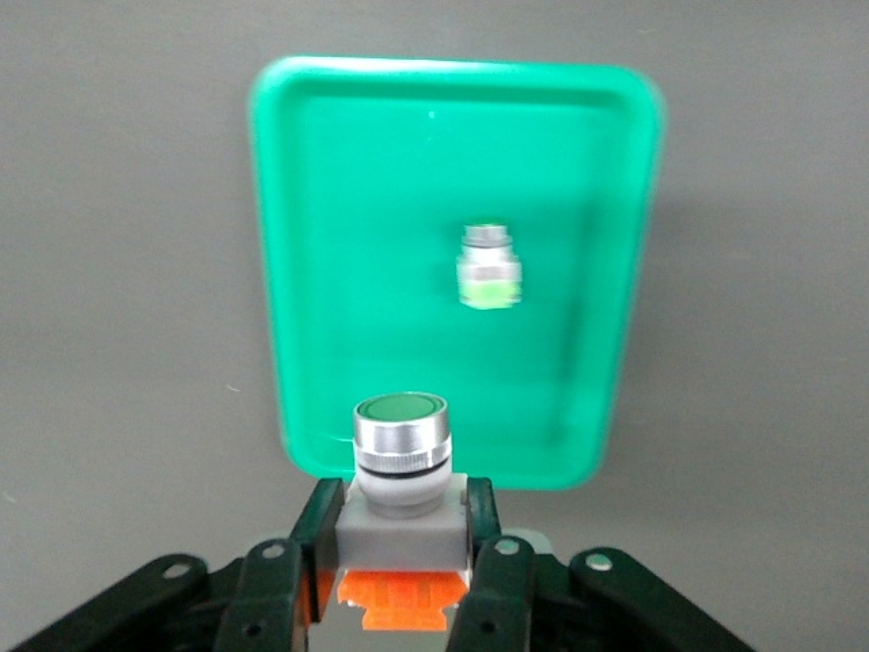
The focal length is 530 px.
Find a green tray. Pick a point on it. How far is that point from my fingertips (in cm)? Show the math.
Where the fingertips would meet: pixel (405, 530), depth ≈ 16.4 cm
Green tray: pixel (382, 155), depth ≈ 37.2 cm
Forward = object depth - fingertip depth = 37.2 - 16.4 = 20.8 cm
Right of the fingertips ≈ -3.0 cm
Down from the fingertips ≈ -18.7 cm
Total distance = sqrt(forward^2 + right^2 + down^2) = sqrt(20.8^2 + (-3.0)^2 + (-18.7)^2) = 28.1 cm
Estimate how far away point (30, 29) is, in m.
0.345
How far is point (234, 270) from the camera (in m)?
0.411
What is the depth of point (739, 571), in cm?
52.7
